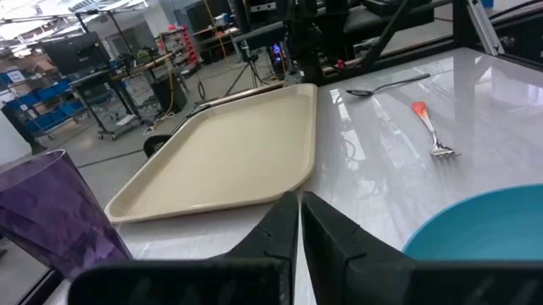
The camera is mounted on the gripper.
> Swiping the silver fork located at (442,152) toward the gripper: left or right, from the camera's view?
left
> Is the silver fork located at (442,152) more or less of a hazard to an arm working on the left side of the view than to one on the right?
less
